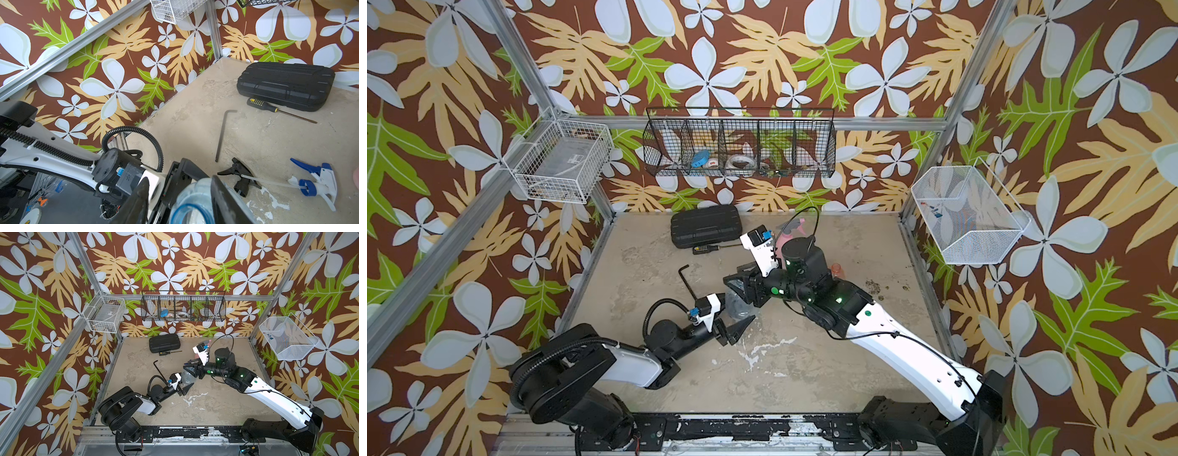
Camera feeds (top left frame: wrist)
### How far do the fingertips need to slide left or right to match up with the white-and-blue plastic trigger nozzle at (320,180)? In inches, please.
right: 12.4

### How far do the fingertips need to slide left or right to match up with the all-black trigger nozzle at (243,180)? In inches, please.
right: 6.6

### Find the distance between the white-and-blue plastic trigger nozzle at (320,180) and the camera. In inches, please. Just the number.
11.1

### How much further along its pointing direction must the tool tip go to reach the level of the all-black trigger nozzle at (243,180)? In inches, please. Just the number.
6.3

